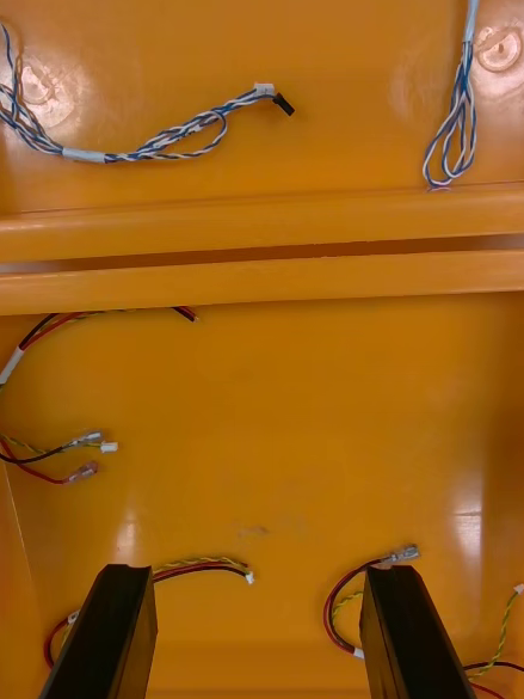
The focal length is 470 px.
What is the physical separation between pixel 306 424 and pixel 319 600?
11.8cm

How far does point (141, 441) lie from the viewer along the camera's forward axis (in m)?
0.259

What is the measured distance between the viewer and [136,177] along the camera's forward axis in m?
0.222

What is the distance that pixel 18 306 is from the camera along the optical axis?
17.5cm

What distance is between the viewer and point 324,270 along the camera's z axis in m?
0.170

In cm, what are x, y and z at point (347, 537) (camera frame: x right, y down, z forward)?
(5.0, 11.0, 27.5)

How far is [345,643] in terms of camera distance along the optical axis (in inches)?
11.56

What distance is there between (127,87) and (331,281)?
5.27 inches

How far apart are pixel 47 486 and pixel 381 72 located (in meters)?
0.275

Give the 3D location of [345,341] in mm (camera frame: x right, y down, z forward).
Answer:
(43, -4, 243)

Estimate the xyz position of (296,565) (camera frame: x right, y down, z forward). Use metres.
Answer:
(0.021, 0.129, 0.281)

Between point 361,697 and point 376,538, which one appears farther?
point 361,697

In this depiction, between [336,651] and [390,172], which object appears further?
[336,651]

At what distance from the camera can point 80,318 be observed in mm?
241

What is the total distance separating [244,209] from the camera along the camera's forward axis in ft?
0.542

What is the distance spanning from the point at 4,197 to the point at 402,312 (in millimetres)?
204

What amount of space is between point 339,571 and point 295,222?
0.705 feet

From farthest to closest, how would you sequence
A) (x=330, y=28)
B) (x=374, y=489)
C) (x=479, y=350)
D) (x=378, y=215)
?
(x=374, y=489) > (x=479, y=350) > (x=330, y=28) > (x=378, y=215)

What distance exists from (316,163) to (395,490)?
0.592 ft

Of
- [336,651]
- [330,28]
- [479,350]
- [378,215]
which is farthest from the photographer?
[336,651]

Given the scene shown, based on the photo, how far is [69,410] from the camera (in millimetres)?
255

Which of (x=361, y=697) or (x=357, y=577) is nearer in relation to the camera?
(x=357, y=577)

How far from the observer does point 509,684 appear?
29.8cm
